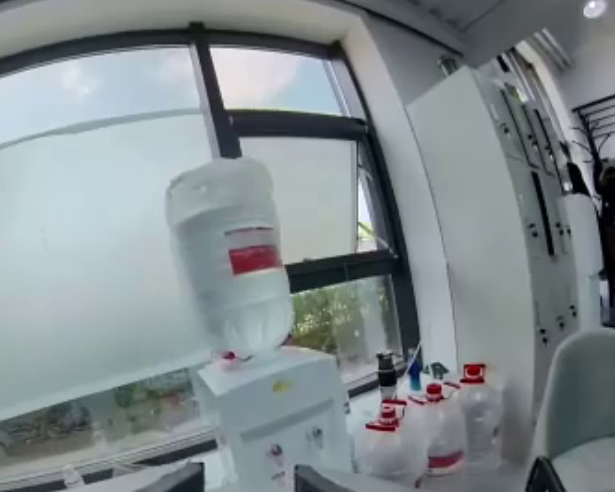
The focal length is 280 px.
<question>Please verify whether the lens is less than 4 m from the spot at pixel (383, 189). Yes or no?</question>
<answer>Yes</answer>
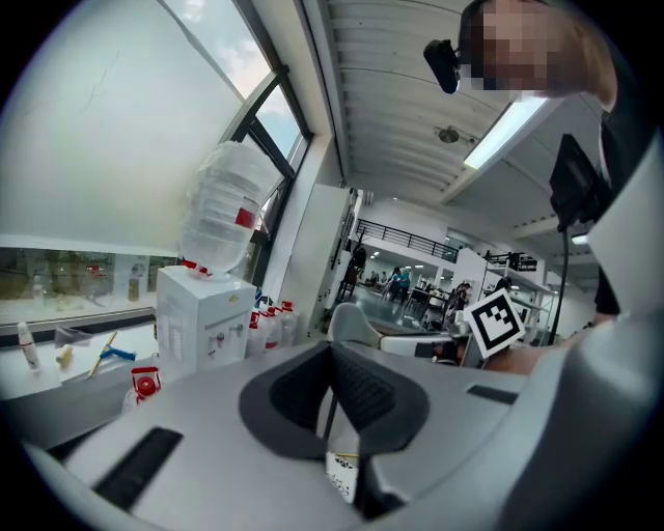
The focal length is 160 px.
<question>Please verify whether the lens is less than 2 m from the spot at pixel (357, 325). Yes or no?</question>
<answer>Yes</answer>
